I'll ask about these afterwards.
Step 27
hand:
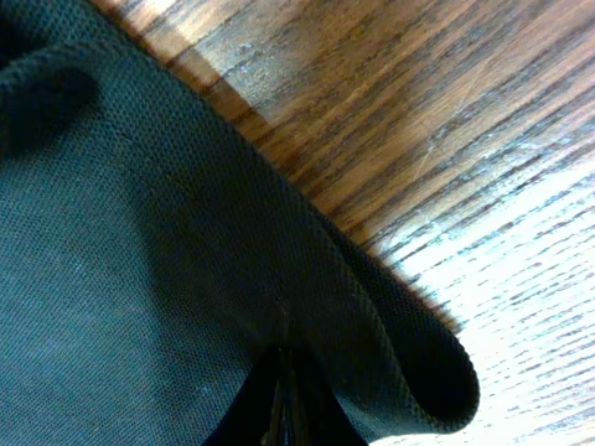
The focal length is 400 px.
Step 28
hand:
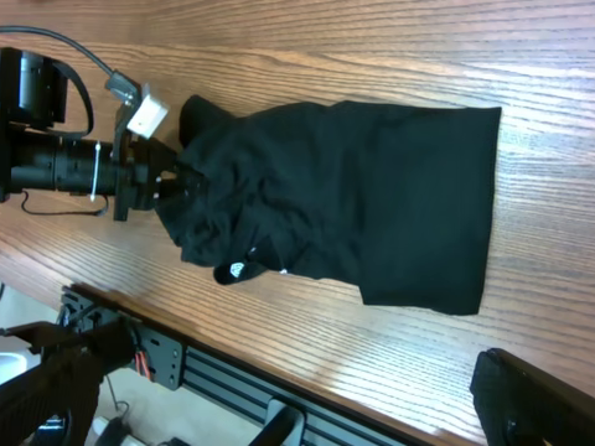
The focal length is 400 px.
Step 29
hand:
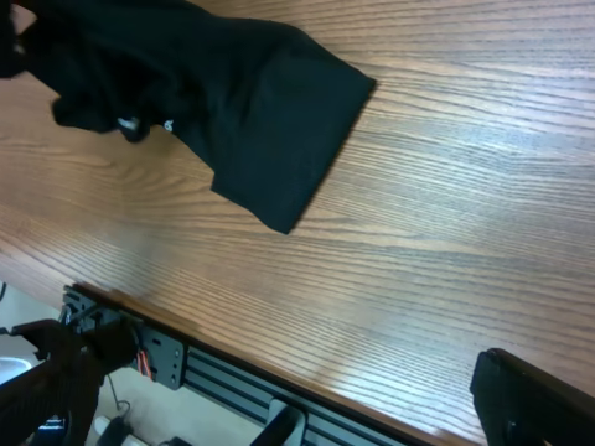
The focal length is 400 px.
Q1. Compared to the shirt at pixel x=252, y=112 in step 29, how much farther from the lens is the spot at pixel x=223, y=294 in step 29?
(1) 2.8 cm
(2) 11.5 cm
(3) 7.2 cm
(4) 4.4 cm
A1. (3)

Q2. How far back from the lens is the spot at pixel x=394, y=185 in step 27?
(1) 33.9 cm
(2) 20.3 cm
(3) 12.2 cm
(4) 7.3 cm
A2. (4)

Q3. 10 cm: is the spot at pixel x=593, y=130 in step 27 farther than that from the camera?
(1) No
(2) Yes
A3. (1)

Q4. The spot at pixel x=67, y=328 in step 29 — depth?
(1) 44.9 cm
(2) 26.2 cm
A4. (1)

